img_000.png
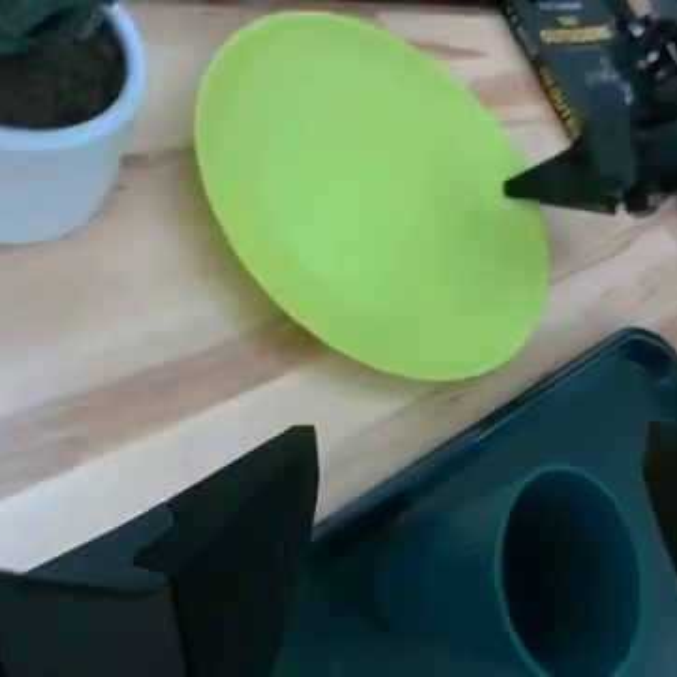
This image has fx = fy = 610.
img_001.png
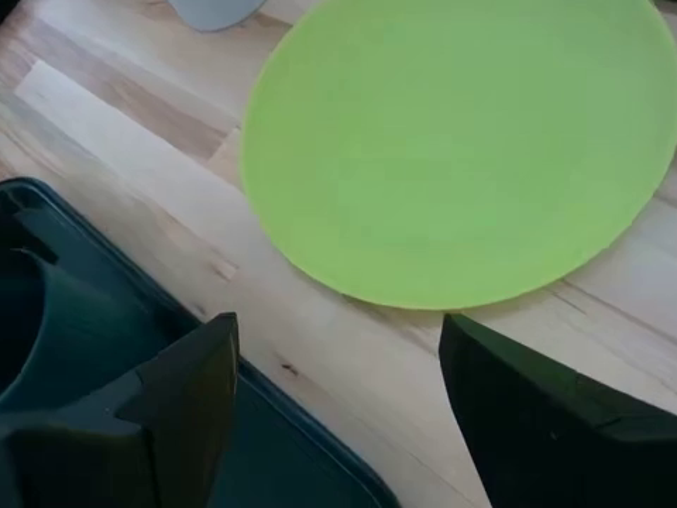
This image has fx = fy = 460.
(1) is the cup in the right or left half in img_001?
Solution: left
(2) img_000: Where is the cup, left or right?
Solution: right
